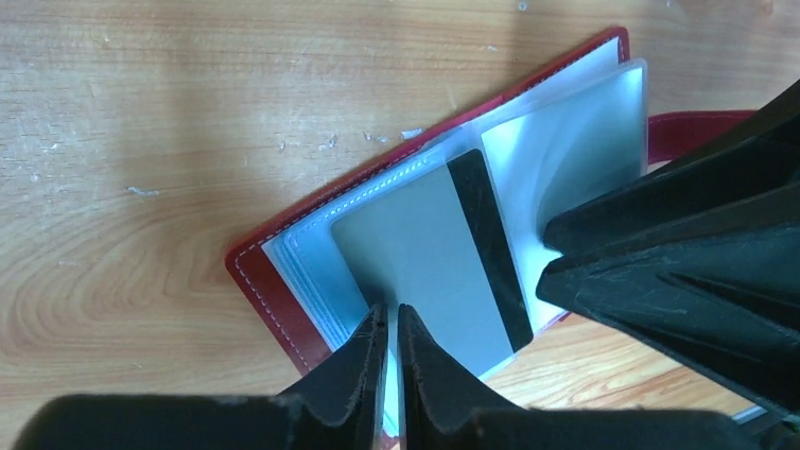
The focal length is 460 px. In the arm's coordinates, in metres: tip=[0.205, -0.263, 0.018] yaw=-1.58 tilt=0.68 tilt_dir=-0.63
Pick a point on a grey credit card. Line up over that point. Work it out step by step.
Grey credit card: at (421, 243)
Going straight down, the gripper lands at: (374, 297)
Error right in the image ≈ 0.014 m
Error up in the image ≈ 0.021 m
Image right, in the arm's axes = (cos(yaw), sin(yaw)) = (cos(-1.58), sin(-1.58)) = (-0.009, -1.000)
Image up, in the arm's axes = (-sin(yaw), cos(yaw)) = (1.000, -0.009)
Move = error right × image right + error up × image up = 0.014 × (-0.009, -1.000) + 0.021 × (1.000, -0.009) = (0.021, -0.014) m
Goal = tip + move = (0.205, -0.263) + (0.021, -0.014) = (0.226, -0.277) m
Length of the move = √(0.021² + (-0.014)²) = 0.025 m
Already lined up (within 0.02 m)? 0.025 ≥ 0.02, so no
